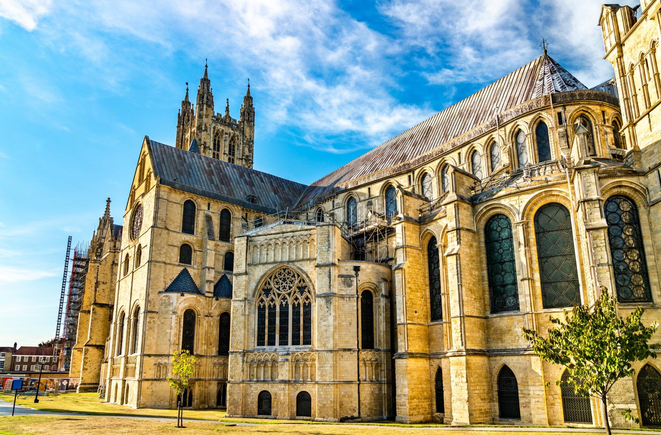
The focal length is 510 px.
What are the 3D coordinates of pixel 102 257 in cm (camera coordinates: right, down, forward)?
(-2296, 406, 5116)

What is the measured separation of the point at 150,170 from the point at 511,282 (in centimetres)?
2664

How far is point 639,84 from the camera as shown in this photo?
21672mm

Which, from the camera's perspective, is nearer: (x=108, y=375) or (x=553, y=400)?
(x=553, y=400)

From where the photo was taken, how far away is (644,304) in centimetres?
1859

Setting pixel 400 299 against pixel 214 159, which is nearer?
pixel 400 299

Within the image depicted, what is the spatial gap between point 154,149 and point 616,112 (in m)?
30.6

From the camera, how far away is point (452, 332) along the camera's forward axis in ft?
73.0

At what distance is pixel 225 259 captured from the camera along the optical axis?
3694 cm

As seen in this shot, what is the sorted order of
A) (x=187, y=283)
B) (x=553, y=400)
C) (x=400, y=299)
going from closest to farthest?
(x=553, y=400) < (x=400, y=299) < (x=187, y=283)

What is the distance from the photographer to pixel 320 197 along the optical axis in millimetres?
40688

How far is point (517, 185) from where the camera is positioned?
74.4 feet

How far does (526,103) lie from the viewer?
2791 centimetres

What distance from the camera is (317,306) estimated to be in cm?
2652

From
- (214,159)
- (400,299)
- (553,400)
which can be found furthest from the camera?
(214,159)

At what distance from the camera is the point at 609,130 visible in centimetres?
2666

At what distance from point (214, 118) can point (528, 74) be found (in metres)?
42.8

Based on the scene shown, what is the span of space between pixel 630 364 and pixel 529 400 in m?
5.04

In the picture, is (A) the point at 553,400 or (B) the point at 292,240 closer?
(A) the point at 553,400

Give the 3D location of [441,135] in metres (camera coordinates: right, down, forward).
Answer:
(7.52, -5.50, 34.28)

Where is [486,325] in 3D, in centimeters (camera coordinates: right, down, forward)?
(696, 482, 2259)

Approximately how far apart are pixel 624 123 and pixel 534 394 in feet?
40.2

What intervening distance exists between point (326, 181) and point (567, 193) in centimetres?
2638
